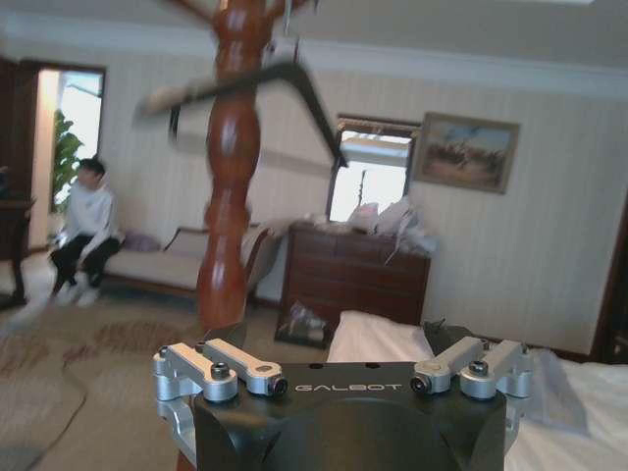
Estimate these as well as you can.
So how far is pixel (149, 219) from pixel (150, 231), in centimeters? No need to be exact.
12 cm
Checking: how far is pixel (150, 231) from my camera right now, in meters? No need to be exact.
3.84 m
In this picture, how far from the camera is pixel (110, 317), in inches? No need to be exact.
114 in
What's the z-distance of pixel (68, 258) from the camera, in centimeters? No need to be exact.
308 cm
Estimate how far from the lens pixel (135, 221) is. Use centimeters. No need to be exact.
385 cm
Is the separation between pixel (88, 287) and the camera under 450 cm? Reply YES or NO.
YES
